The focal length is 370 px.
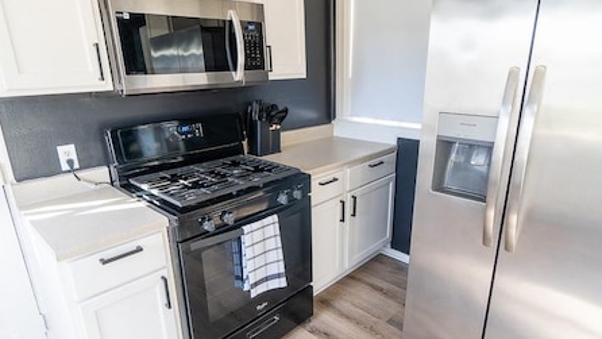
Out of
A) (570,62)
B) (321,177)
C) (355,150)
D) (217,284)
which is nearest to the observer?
(570,62)

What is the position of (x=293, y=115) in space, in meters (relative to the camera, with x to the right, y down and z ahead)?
(-0.05, -0.40, 2.84)

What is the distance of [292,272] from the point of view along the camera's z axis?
2.04 meters

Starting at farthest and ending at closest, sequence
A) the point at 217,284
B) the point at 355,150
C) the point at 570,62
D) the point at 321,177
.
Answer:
the point at 355,150, the point at 321,177, the point at 217,284, the point at 570,62

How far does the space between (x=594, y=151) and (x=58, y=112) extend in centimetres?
221

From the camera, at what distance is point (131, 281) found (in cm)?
147

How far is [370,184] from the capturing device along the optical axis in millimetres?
2555

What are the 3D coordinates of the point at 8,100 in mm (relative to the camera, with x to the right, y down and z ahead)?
(-1249, -292, 1676)

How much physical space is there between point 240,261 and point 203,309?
0.26 metres

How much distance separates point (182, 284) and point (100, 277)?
0.32 meters

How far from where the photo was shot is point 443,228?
5.41 ft

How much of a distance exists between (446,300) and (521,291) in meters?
0.35

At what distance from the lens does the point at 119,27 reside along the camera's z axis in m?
1.61

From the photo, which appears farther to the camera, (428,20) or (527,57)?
(428,20)

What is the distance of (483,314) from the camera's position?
1.60 metres

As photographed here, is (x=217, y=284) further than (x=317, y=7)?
No

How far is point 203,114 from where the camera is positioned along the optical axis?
2.30 meters

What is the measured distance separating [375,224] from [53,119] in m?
2.04

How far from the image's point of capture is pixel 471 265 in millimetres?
1588

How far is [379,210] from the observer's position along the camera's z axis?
2721mm

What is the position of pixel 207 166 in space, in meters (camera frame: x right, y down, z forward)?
(-0.52, -0.01, 2.12)

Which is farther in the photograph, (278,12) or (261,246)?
(278,12)

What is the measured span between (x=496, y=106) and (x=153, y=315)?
5.28 feet
